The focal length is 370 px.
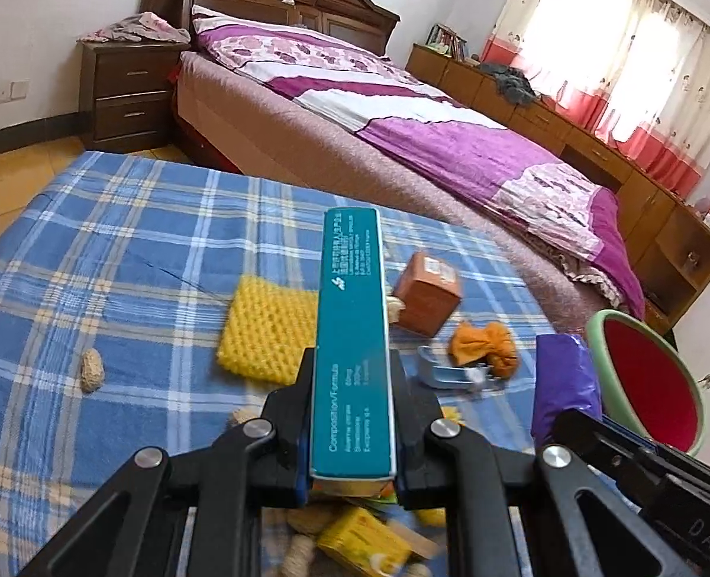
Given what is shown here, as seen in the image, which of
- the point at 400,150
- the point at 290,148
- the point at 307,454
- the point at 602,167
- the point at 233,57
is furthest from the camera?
the point at 602,167

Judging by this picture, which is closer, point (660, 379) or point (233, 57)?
point (660, 379)

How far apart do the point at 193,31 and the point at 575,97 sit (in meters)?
3.081

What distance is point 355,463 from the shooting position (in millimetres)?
74

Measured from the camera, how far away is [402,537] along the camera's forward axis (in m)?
0.162

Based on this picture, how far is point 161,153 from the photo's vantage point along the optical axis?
56.45 inches

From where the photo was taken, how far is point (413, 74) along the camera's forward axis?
3052 millimetres

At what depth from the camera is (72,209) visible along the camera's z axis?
254 mm

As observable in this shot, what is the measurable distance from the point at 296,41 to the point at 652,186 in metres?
2.749

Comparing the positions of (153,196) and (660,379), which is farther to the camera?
(660,379)

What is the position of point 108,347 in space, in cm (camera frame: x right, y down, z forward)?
(-15.6, 3.9, 19.0)

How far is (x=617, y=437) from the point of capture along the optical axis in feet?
0.382

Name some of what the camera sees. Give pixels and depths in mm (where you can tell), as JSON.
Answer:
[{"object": "bed", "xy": [420, 123]}, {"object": "dark nightstand", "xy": [131, 97], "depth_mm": 1183}]

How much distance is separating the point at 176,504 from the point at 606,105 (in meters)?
3.543

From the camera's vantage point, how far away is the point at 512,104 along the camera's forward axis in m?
2.638

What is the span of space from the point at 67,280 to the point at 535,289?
2.677 feet

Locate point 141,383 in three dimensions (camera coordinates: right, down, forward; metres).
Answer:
(-0.127, 0.058, 0.185)

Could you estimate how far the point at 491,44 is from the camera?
2715mm
